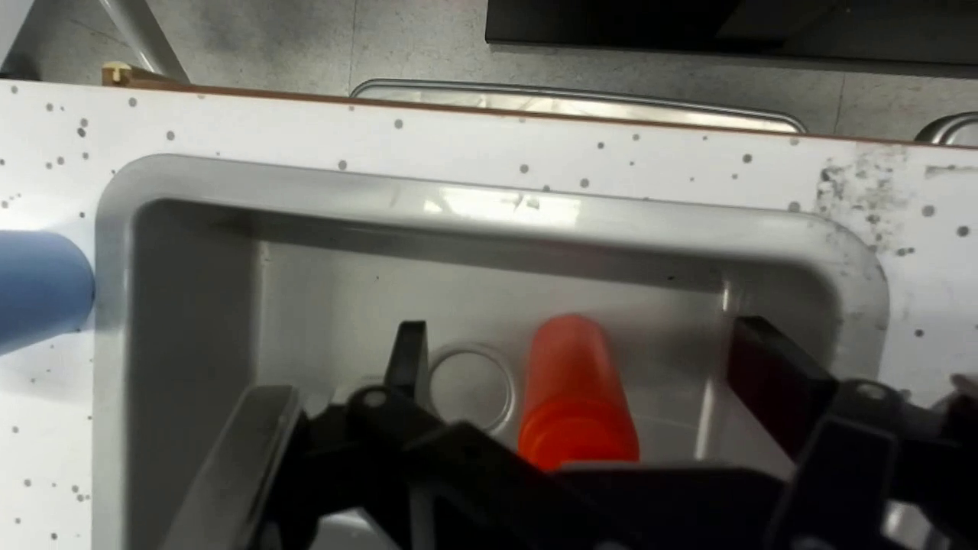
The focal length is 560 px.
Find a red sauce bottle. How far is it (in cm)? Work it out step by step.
Pixel: (577, 389)
Endpoints: (524, 395), (622, 386)
Span in the image = √((622 - 524)² + (395 - 386)²) = 98 px
True span ≈ 2.7 cm
Distance = focal length · true span / span in the image = 560 · 2.7 / 98 = 15.4 cm
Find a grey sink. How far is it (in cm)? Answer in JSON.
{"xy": [321, 189], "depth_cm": 16.9}
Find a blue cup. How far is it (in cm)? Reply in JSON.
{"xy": [38, 286], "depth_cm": 17.6}
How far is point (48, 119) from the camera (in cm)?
18.7
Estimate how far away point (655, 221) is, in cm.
15.1
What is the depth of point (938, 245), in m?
0.140
